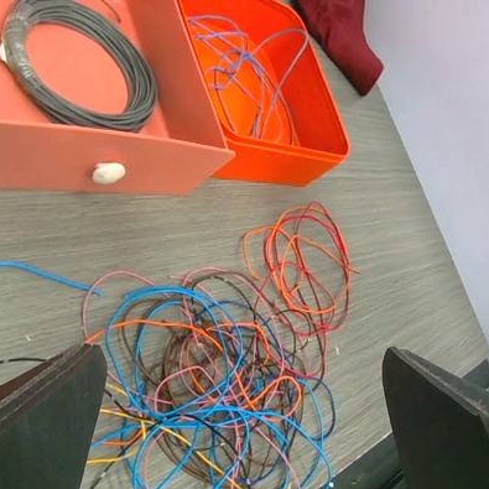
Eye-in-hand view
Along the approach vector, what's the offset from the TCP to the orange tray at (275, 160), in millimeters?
291 mm

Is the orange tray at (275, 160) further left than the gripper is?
no

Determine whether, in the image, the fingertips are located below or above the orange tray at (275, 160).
below

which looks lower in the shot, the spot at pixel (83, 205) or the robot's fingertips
the robot's fingertips

